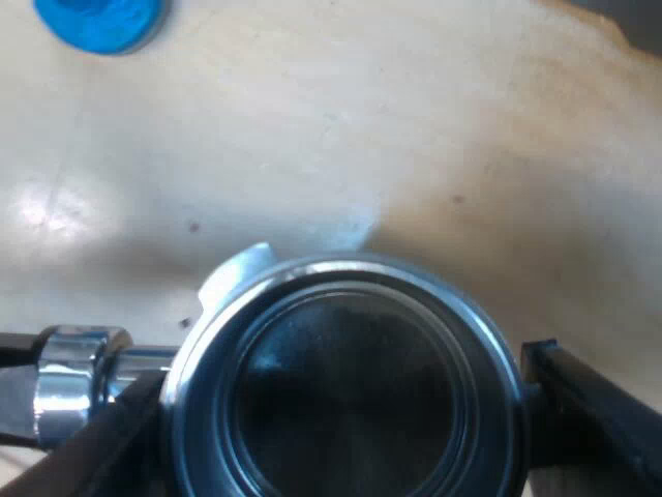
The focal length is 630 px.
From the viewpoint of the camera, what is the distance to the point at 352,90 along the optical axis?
22.9 cm

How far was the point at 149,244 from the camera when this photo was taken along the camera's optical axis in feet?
0.812

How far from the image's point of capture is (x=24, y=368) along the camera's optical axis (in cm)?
12.6

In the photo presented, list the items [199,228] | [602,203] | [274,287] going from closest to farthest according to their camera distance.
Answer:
[274,287] < [602,203] < [199,228]

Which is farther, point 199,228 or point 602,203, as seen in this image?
point 199,228

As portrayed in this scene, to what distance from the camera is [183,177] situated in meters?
0.242

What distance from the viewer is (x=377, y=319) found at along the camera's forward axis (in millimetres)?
115

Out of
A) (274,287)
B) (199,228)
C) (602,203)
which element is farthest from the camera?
(199,228)

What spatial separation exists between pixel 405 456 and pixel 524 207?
0.441 feet

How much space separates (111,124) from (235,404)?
0.550 feet

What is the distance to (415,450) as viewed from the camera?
0.114 m

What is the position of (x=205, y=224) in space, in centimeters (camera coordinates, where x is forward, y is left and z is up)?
(24.3, 5.2, 1.4)

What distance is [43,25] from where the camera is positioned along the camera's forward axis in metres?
0.244

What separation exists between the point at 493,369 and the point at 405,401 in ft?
0.061

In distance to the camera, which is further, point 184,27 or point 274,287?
point 184,27

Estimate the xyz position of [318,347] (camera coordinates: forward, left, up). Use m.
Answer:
(0.114, 0.004, -0.016)

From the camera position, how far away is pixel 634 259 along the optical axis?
221 mm

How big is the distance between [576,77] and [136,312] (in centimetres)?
18.5

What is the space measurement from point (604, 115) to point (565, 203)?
0.032 m

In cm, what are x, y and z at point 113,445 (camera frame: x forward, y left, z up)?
(8.0, 2.9, -2.3)

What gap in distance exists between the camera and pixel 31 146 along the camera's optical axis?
250mm

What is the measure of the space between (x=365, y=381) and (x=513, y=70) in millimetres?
148

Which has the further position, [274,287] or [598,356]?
[598,356]
